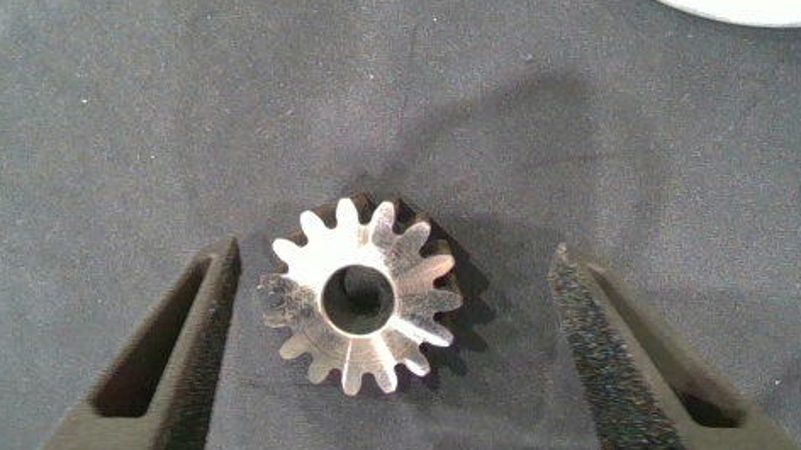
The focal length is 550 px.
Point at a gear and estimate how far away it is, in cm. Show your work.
Position in the image: (362, 298)
Endpoints: (279, 297), (460, 297)
Size in the image = 460 − 279 = 181 px
Real size ≈ 3.9 cm
Depth = focal length × real size / size in the image = 550 × 3.9 / 181 = 11.9 cm
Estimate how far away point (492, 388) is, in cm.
14.1
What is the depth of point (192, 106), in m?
0.135
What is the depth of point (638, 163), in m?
0.127
